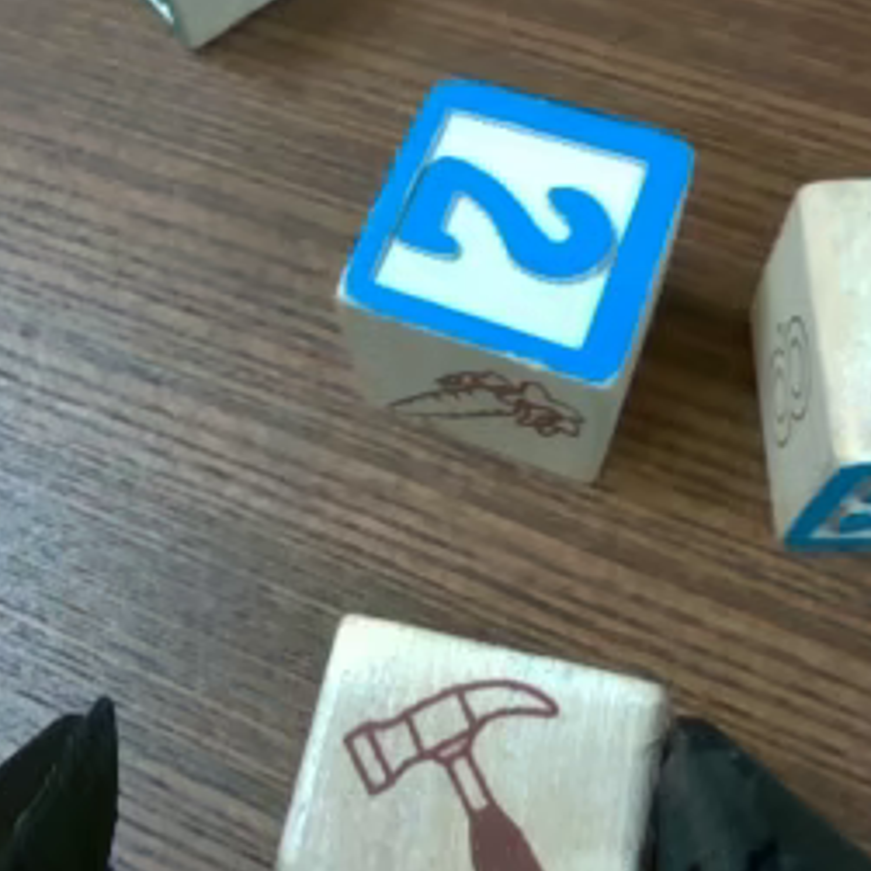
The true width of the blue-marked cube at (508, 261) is 3.1 cm.
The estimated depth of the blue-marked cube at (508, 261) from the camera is 11.6 cm.
